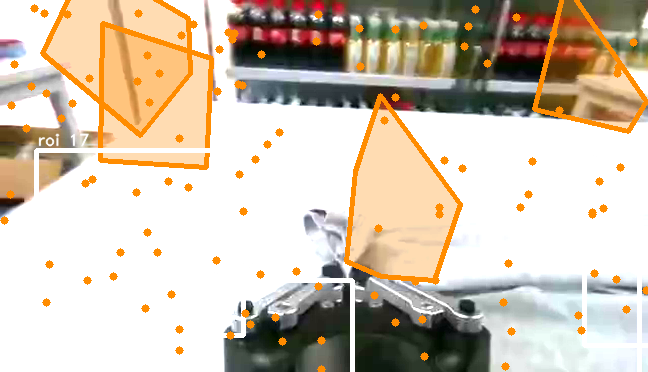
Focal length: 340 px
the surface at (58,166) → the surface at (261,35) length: 1.181 m
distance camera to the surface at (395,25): 1.220 m
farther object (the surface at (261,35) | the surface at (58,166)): The surface at (58,166)
